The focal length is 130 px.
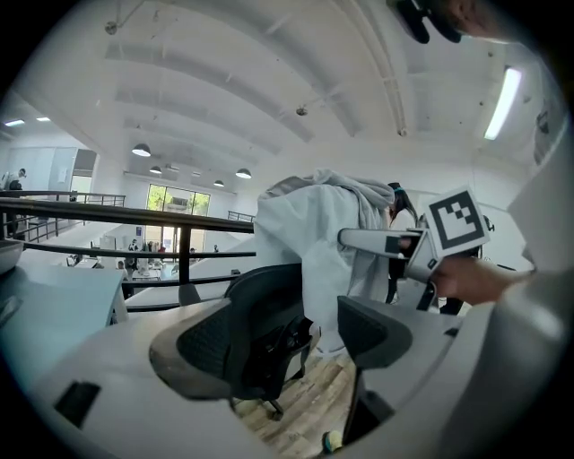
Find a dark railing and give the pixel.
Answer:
(108, 216)

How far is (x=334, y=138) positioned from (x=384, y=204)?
4.175 m

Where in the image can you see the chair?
[269, 305]

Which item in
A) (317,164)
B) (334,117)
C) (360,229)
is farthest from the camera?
(317,164)

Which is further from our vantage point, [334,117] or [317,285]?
[334,117]

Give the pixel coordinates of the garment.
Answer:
(315, 232)

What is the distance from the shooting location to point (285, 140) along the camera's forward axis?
4.030 m

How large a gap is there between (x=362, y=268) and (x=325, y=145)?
4320mm

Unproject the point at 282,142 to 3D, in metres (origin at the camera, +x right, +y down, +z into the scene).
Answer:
(-0.088, -3.037, 4.198)

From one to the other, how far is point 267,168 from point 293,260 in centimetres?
572.4

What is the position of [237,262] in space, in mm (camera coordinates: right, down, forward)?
(-1000, 655, 2679)

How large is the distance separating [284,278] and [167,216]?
0.727 meters

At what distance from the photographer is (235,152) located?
489.7 cm

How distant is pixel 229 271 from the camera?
2.586 meters

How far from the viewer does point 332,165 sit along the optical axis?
11.056ft

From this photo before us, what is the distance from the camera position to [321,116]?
265.7 centimetres

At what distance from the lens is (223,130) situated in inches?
138.70

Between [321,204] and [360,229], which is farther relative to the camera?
[321,204]

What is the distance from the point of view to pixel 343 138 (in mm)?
3105

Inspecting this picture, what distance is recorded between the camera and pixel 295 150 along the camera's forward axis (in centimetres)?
428.6
